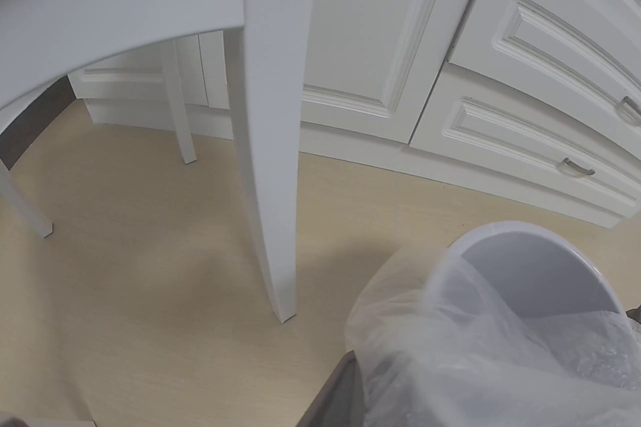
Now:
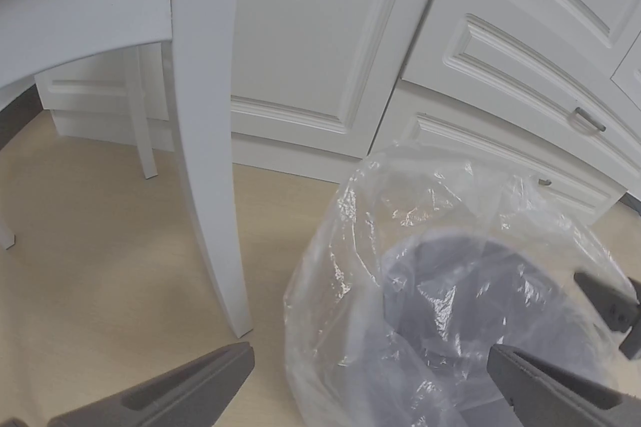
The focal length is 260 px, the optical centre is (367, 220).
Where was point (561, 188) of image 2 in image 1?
[604, 179]
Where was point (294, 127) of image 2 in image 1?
[336, 110]
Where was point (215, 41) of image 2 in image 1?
[290, 25]
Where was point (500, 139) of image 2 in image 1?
[546, 126]
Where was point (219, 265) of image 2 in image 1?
[275, 256]
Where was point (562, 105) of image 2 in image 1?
[610, 94]
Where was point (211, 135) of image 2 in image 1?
[280, 127]
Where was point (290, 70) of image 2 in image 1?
[332, 52]
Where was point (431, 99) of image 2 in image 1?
[478, 83]
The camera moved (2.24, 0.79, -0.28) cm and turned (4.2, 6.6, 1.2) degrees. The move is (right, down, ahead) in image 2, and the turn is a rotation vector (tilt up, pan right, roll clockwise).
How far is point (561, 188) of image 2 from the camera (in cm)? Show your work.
Match in image 1: (604, 179)
Lens distortion: too large to triangulate
Depth by eye ≈ 58.0 cm
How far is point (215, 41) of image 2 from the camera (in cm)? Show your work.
Match in image 1: (290, 25)
Lens distortion: too large to triangulate
Depth by eye ≈ 8.0 cm
